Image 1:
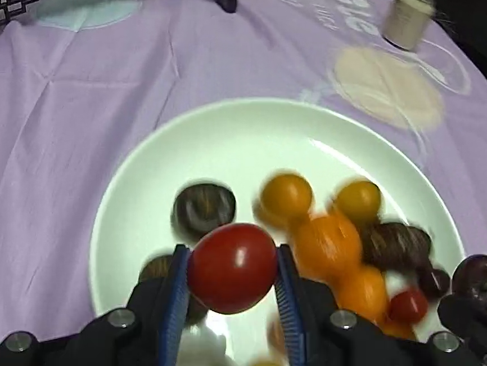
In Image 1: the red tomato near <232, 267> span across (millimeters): 29
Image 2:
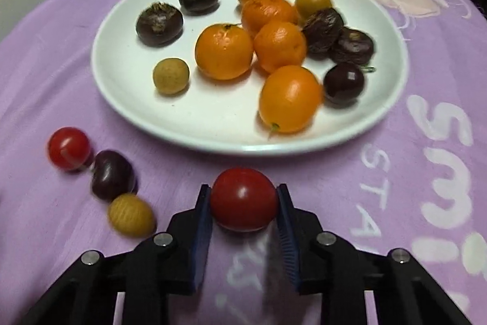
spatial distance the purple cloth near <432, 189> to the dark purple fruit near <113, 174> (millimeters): 199
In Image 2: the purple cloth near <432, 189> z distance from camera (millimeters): 132
